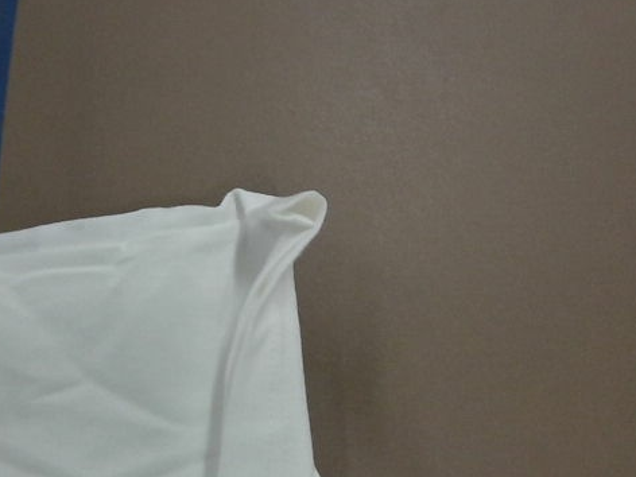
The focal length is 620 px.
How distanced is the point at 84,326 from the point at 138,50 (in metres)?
0.111

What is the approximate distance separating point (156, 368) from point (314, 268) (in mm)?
65

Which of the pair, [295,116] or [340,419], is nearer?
[340,419]

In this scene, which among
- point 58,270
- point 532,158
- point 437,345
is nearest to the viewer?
point 58,270

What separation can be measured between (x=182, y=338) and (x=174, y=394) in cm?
1.8

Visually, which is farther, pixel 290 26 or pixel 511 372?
pixel 290 26

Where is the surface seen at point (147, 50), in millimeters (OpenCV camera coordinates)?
(-67, -73, 242)

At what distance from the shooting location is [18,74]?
23.1 cm

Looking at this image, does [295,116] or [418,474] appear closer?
[418,474]

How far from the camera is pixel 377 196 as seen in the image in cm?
23.8

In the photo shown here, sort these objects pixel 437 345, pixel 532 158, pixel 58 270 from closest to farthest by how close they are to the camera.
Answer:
pixel 58 270, pixel 437 345, pixel 532 158

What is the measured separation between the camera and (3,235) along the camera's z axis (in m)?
0.203

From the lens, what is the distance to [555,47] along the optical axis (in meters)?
0.272

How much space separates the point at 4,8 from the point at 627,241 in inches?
10.19

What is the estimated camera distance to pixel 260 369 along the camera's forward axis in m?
0.203

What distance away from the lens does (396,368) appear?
8.61 inches

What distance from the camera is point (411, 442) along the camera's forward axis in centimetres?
21.2

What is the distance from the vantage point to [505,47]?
0.268 m

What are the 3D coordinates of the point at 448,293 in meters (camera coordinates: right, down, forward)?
(0.048, 0.020, 0.231)

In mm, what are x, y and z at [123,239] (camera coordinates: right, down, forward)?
(-66, 0, 207)

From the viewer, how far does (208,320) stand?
205 mm

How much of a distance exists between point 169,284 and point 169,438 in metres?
0.049

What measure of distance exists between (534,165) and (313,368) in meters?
0.121
